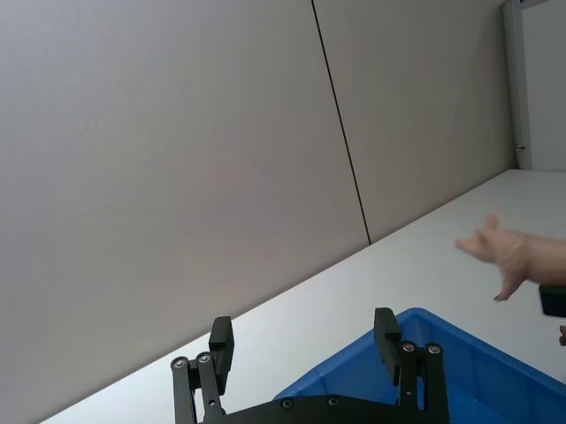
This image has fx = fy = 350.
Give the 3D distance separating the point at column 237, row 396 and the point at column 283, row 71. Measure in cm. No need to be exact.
Best guess: 45 centimeters.
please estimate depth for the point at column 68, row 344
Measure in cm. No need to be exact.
The point at column 68, row 344 sits about 45 centimeters away.
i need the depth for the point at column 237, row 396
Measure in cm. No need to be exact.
That's 40 centimeters.
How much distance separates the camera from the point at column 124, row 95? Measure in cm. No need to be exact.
Its depth is about 44 centimeters.
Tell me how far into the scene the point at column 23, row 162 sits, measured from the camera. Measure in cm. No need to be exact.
Its depth is about 41 centimeters.
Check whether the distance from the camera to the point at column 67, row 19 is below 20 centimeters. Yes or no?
no
